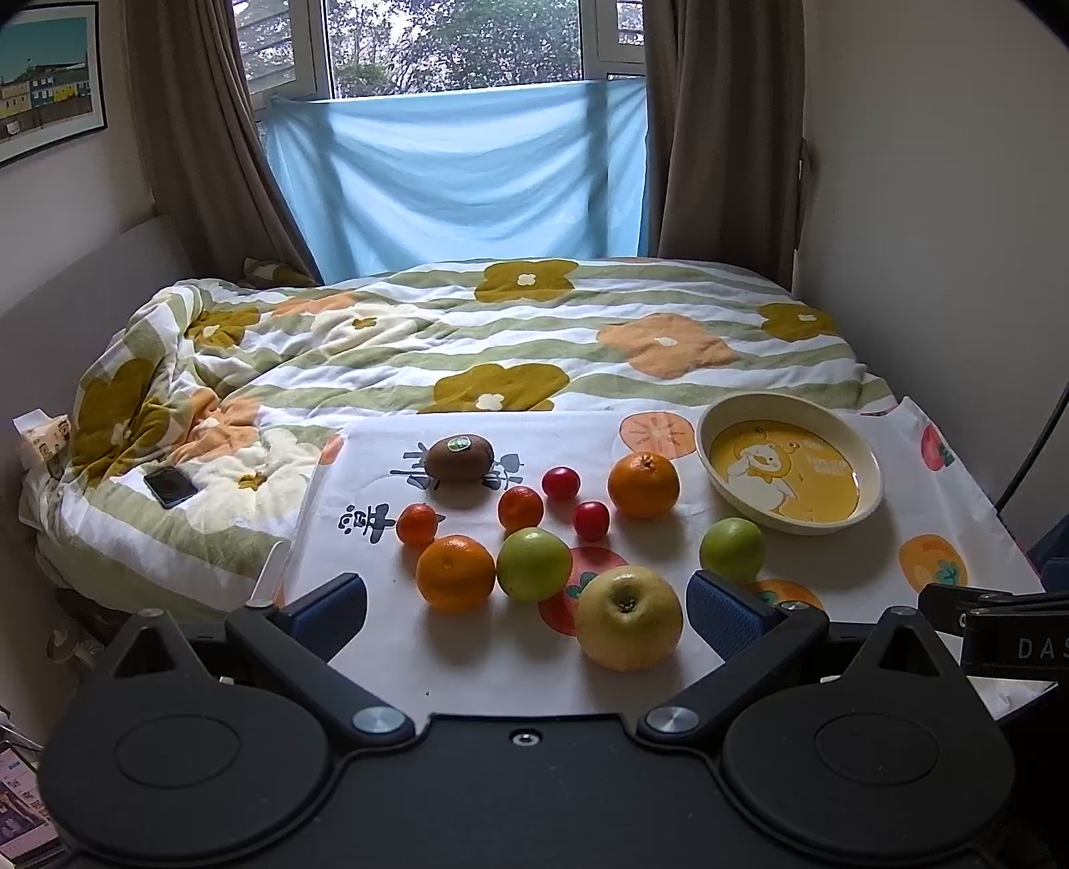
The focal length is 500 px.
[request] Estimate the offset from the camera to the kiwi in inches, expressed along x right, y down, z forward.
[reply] (-2.3, -0.3, 17.9)
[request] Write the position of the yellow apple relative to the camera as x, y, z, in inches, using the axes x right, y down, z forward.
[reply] (2.5, 3.7, 11.7)
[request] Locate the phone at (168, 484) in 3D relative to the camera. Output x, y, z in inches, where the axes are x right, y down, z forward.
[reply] (-26.9, 1.5, 30.5)
